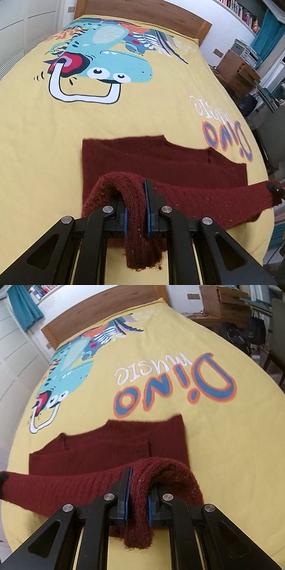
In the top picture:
Q1. Let me check the distance from the dark red knitted sweater at (163, 159) to the wooden cabinet at (235, 68).
A1. Around 73.5 inches.

Q2. Distance of the yellow bedspread at (25, 136) from the lens?
A2. 9.2 inches, roughly.

Q3. How far from the yellow bedspread at (25, 136) is the surface at (223, 160)?
A3. 21.9 inches or so.

Q4. how much further back is the wooden cabinet at (235, 68) compared to the dark red knitted sweater at (163, 159)
A4. About 38.4 inches further away.

Q5. What depth does the camera see the surface at (211, 62) at?
A5. About 61.3 inches.

Q6. the surface at (223, 160) further from lens than the surface at (156, 178)
(yes/no)
A6. yes

Q7. How far does the camera sit from the surface at (141, 84)?
A7. I'd estimate 18.1 inches.

Q8. What is the distance between the surface at (141, 84) and the surface at (211, 62), measured point to point?
A8. 70.4 inches or so.

